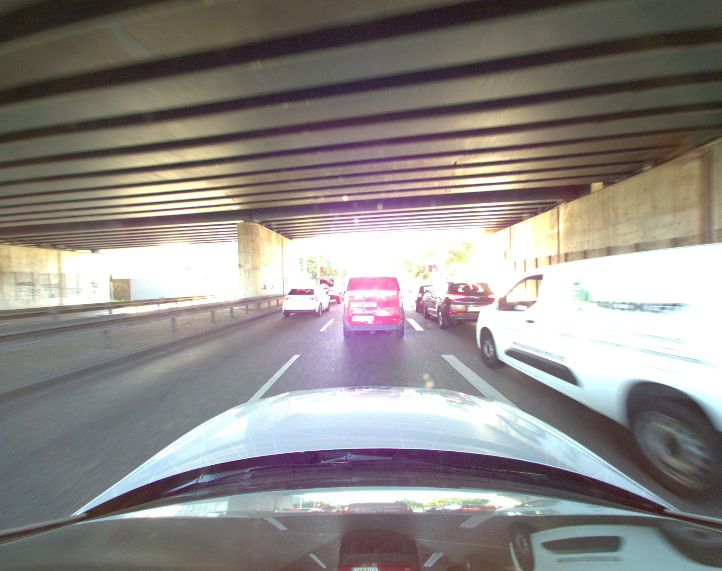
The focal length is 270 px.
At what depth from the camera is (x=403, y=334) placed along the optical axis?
776 centimetres

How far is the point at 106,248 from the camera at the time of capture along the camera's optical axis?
84.4 feet

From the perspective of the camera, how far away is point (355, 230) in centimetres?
1957

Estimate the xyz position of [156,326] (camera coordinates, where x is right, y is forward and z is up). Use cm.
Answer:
(-702, 905, -140)

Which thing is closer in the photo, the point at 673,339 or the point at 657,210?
the point at 673,339

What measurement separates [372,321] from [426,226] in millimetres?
12835

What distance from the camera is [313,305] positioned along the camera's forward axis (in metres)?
12.1

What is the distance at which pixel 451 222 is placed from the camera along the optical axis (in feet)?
57.9

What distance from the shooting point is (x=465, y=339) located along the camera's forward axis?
735 centimetres

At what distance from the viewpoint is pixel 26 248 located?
2029cm

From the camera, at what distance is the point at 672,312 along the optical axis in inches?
79.4

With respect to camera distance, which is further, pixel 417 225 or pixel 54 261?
pixel 54 261

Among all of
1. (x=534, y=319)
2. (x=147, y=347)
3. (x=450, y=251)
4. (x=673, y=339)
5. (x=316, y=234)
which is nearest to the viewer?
(x=673, y=339)

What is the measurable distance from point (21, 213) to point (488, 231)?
27077mm

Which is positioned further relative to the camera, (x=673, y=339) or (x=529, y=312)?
(x=529, y=312)

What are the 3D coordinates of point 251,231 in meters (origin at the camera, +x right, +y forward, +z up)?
(-6.28, 14.77, 2.81)

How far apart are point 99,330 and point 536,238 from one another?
662 inches

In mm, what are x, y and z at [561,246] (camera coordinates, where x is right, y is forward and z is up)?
(8842, 12194, 1648)

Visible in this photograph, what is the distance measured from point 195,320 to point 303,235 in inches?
480

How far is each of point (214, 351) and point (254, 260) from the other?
951 centimetres

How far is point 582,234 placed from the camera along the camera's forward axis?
1091cm

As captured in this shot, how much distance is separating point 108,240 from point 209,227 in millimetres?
10559

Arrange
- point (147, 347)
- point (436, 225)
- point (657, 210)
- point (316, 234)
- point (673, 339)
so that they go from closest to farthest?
point (673, 339) < point (147, 347) < point (657, 210) < point (436, 225) < point (316, 234)
